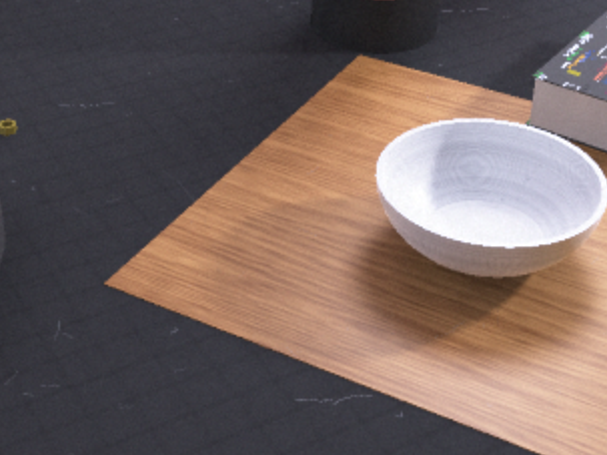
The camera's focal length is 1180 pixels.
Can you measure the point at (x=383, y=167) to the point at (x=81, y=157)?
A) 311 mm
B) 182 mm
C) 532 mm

B

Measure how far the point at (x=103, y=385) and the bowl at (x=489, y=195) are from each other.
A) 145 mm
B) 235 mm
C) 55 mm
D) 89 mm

B

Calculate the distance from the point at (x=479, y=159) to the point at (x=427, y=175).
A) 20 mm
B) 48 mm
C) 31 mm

C

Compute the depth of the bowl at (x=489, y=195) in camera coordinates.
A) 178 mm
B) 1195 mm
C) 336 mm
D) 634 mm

D

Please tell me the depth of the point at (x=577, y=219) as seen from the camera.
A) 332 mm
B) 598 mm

B

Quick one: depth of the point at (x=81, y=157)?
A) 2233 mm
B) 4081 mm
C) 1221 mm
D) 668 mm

D

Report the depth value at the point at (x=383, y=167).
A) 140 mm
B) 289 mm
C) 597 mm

C

